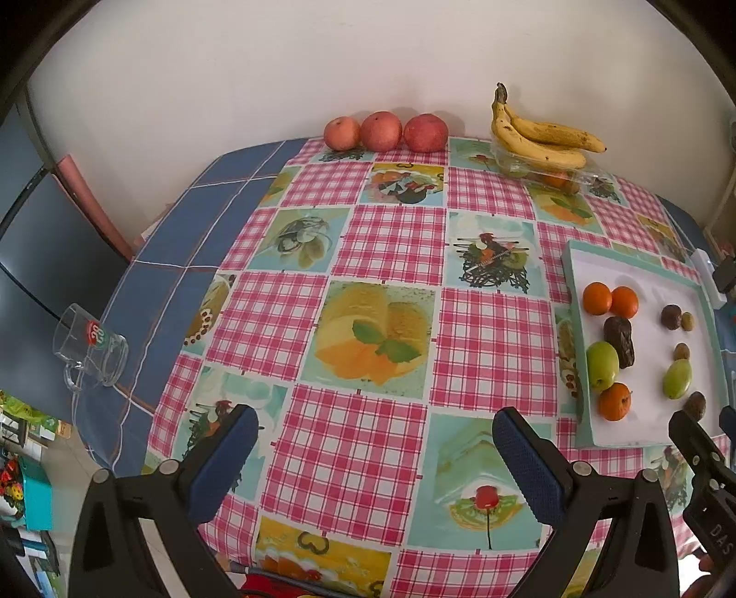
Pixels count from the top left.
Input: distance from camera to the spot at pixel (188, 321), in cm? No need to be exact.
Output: Around 31 cm
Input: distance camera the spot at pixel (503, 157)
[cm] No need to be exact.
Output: Around 33 cm
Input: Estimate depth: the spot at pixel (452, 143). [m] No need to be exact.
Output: Around 0.43 m
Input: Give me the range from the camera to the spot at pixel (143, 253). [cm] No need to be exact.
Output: Around 41 cm
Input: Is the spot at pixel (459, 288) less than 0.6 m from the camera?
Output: Yes
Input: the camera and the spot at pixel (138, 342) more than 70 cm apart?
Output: No
